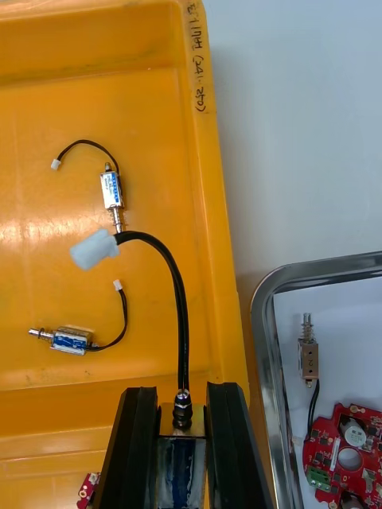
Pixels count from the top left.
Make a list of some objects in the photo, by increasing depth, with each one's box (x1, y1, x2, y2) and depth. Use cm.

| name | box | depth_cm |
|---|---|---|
| metal tray | [251, 251, 382, 509] | 24.1 |
| red circuit board | [76, 472, 100, 509] | 26.0 |
| red circuit board | [302, 404, 382, 509] | 26.4 |
| yellow plastic tray | [0, 0, 248, 509] | 27.4 |

